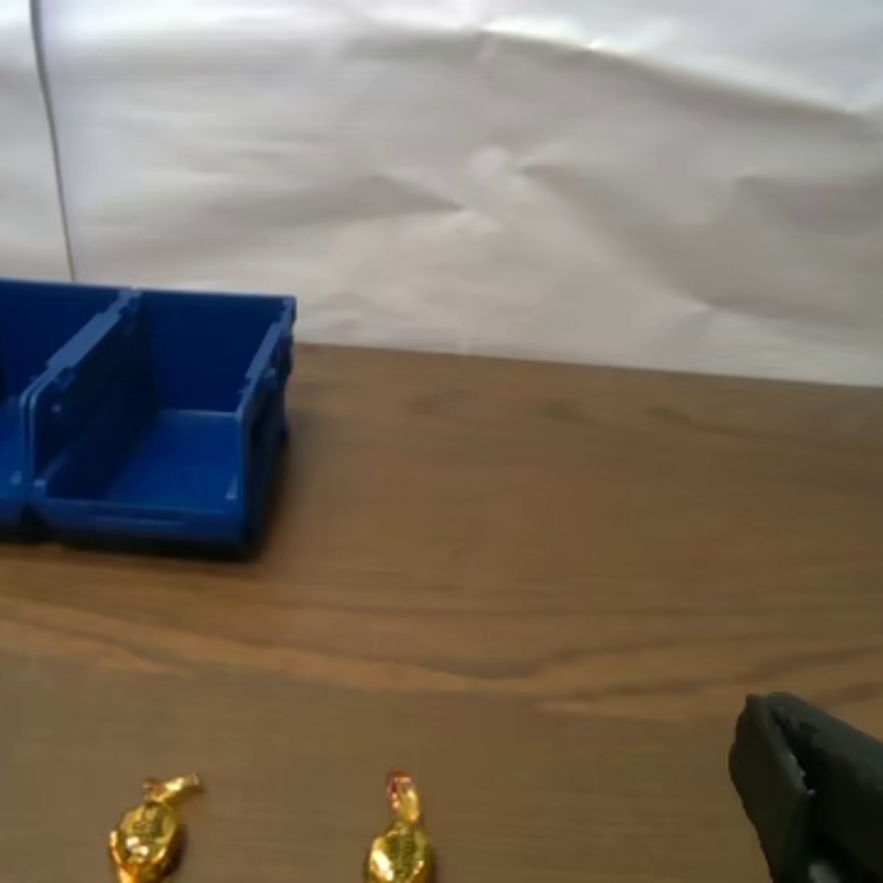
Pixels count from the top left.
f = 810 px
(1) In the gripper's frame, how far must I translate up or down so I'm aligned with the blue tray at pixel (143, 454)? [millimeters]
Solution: Down 147 mm.
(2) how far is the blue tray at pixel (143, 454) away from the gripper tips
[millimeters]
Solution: 385 mm.
